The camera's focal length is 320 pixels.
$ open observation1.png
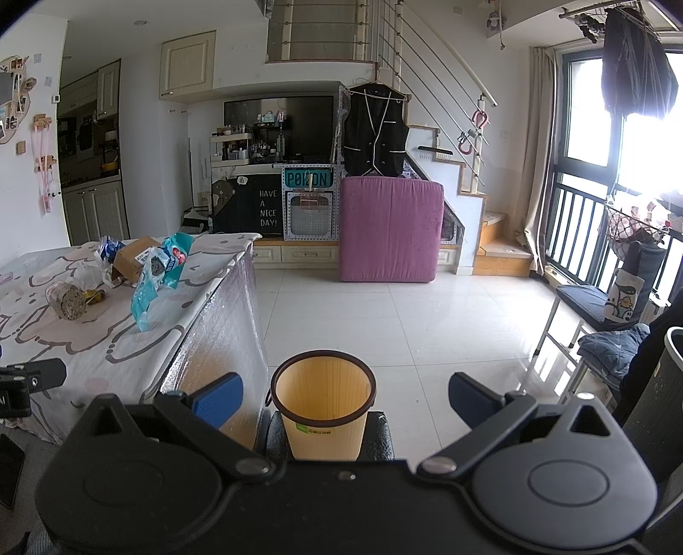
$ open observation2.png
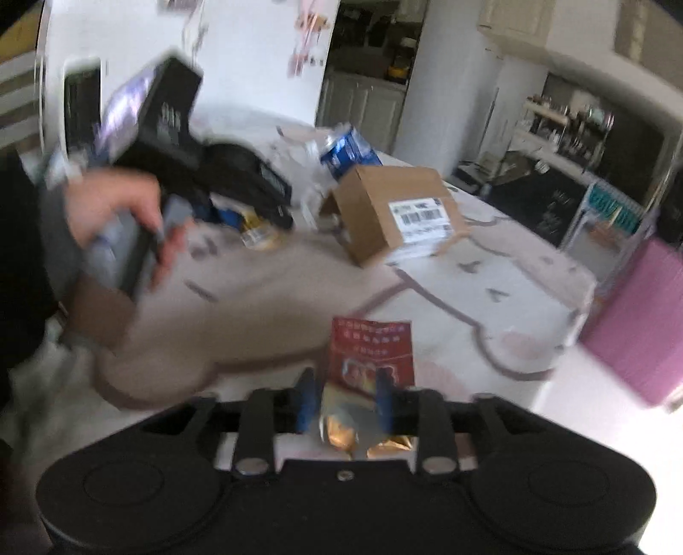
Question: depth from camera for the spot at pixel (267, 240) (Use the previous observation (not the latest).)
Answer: Around 2.5 metres.

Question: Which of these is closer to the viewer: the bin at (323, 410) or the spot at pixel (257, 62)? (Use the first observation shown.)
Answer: The bin at (323, 410).

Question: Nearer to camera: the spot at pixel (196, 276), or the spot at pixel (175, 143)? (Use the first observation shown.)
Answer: The spot at pixel (196, 276).

